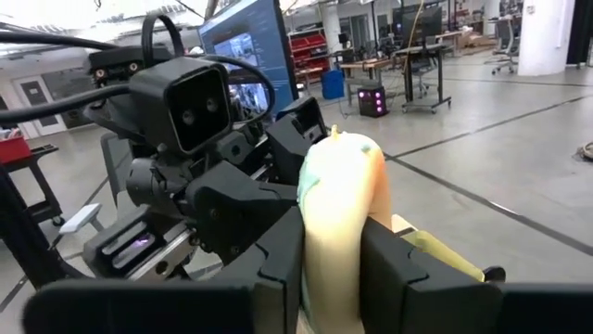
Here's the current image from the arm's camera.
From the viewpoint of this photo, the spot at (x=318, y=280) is 3.4 in away.
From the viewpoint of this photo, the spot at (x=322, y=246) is 3.3 in away.
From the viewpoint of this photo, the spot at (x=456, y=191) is 100.1 in away.
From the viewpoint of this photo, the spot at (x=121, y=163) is 67.0 in away.
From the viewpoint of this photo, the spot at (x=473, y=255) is 73.1 in away.
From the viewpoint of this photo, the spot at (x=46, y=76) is 195.7 in away.
